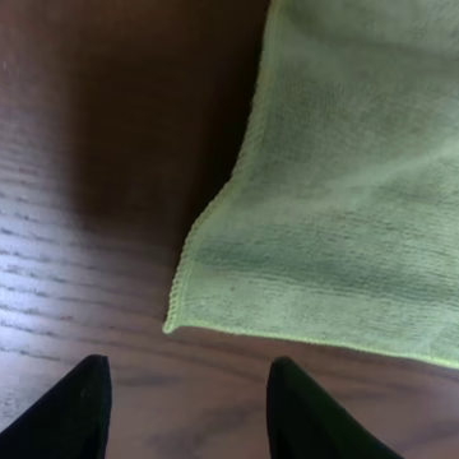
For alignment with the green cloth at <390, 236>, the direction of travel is right.
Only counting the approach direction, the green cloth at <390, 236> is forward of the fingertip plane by 8.0 cm.
